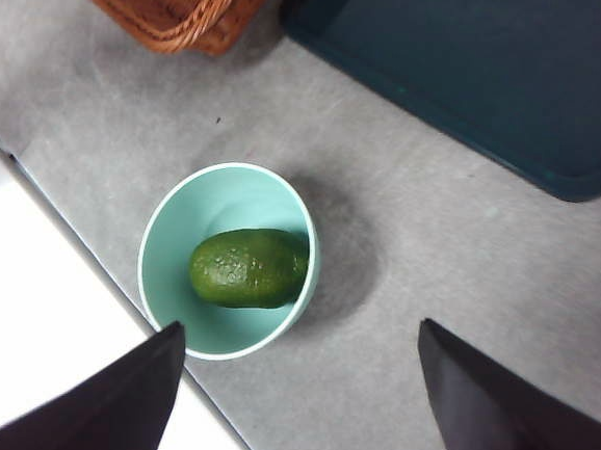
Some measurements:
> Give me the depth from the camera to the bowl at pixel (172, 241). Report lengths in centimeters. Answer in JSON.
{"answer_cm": 31.9}
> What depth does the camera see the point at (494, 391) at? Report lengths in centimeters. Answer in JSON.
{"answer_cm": 8.4}
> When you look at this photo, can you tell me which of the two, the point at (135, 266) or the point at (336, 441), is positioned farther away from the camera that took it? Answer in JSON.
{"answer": "point at (135, 266)"}
